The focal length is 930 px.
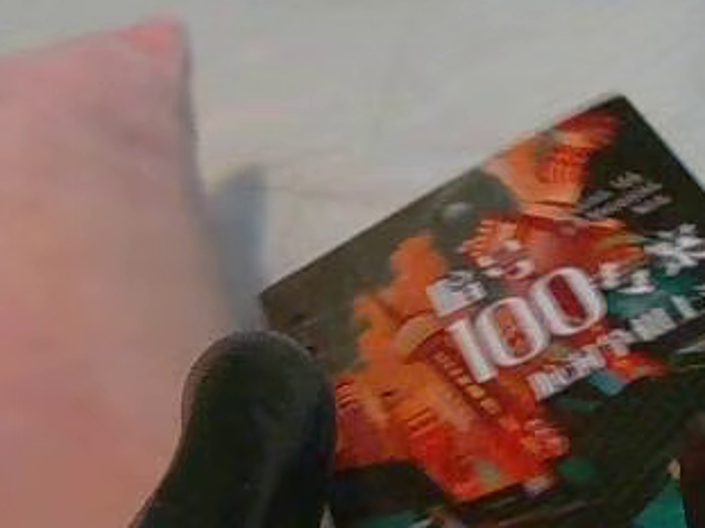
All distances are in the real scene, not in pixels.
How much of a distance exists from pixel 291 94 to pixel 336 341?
14.5 centimetres

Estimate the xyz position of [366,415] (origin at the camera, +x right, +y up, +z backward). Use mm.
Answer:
(4, -47, -280)

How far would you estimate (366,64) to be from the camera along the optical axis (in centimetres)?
40.3

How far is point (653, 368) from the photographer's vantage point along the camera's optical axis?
0.831ft

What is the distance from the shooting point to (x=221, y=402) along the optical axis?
0.090 m

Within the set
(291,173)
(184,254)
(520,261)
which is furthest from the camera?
(291,173)

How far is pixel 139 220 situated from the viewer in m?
0.240

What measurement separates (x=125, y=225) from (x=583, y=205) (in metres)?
0.147

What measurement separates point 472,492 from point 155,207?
114 millimetres

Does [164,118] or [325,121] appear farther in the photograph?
[325,121]

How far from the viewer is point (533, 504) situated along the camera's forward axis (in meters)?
0.241

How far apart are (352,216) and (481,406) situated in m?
0.106

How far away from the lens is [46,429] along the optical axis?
0.592 feet

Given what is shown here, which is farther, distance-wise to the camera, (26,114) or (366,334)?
(366,334)

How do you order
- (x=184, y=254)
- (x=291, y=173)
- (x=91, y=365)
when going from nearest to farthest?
(x=91, y=365) → (x=184, y=254) → (x=291, y=173)

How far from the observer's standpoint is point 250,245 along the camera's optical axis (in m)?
0.359

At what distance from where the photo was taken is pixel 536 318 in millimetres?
279

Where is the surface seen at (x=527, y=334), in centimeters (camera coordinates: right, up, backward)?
(5.3, -2.1, -27.7)

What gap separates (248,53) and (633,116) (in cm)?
19.4

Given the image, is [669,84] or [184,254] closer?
[184,254]

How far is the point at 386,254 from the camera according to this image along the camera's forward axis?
1.055 feet

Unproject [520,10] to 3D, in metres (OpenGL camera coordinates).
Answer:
(0.069, 0.103, -0.385)

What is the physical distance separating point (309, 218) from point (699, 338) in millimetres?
156
